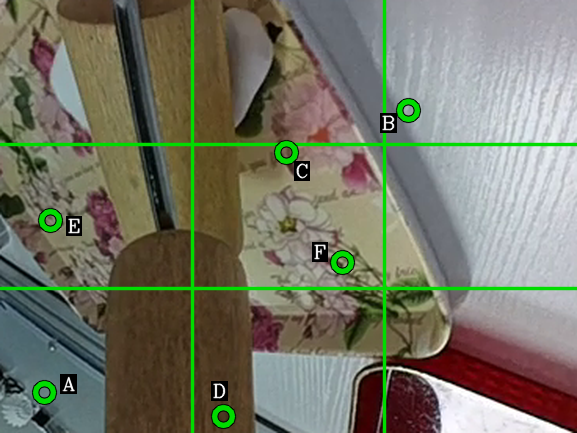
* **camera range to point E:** 332mm.
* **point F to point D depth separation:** 124mm.
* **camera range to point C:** 186mm.
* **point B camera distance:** 152mm.
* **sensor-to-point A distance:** 721mm.
